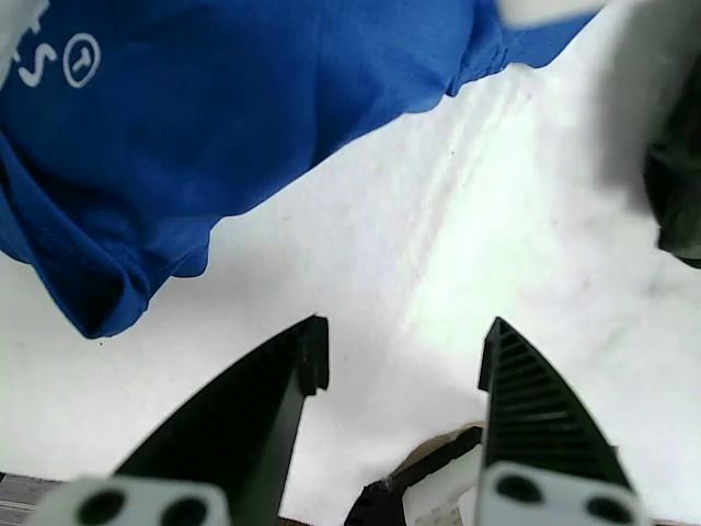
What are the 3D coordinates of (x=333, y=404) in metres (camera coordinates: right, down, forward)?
(-0.008, 0.067, 0.233)

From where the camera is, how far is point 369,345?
217mm

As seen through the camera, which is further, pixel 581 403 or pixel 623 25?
pixel 623 25

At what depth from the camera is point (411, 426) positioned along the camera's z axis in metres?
0.24

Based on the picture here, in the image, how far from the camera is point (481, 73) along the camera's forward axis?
0.485 ft

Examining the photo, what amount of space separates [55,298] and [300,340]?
74 millimetres

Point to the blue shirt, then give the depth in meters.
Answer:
[220, 122], 0.120 meters

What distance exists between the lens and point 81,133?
13.0 centimetres

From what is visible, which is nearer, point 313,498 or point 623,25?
point 623,25

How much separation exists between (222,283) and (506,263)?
11.4cm

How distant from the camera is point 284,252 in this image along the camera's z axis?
0.19 meters

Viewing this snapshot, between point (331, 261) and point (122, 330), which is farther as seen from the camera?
point (331, 261)

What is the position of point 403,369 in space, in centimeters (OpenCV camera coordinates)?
(2.4, 4.8, 22.4)

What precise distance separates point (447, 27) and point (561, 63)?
75mm

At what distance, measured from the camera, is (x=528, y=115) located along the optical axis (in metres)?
0.17

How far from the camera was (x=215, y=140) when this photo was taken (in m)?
0.12

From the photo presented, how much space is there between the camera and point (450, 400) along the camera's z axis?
235 millimetres

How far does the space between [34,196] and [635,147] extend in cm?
19.5
